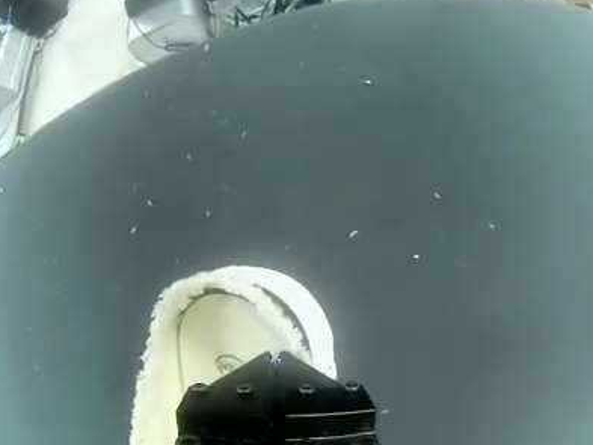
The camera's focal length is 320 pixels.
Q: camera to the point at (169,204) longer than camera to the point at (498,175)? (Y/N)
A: Y.
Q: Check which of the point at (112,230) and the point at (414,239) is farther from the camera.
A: The point at (112,230).
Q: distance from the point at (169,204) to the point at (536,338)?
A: About 214 mm.
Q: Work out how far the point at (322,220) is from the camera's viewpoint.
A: About 150 mm.
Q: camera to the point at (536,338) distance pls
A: About 127 mm.
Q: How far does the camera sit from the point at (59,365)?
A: About 171 mm.
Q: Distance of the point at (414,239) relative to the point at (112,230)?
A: About 168 mm.
